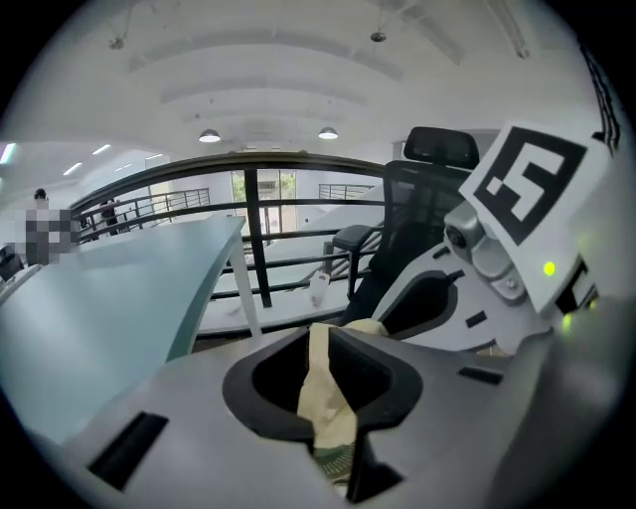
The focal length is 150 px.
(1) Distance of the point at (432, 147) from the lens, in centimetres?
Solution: I'd say 51.2 cm.
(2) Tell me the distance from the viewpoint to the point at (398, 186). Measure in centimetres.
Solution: Maybe 62.7 cm.
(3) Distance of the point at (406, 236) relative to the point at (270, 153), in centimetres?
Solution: They're about 73.7 cm apart.
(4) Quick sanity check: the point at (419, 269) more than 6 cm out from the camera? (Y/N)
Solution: Y
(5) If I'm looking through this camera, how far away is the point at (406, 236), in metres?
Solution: Estimated at 0.638 m.
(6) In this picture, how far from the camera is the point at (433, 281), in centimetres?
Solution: The camera is 10.0 cm from the point at (433, 281).
